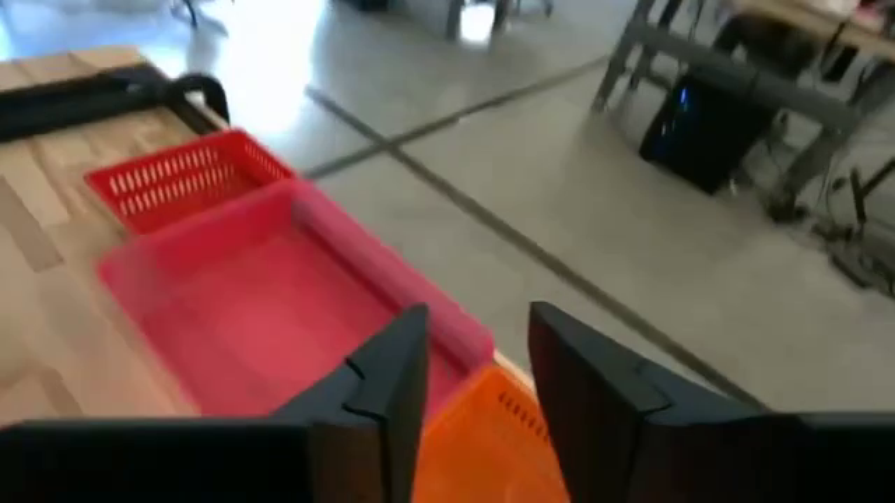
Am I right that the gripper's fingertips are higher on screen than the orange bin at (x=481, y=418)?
Yes.

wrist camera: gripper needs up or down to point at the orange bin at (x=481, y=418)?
Nudge it down.

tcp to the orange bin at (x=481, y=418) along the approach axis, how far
Still 0.195 metres.

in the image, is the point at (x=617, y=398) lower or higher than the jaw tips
The point at (x=617, y=398) is lower in the image.

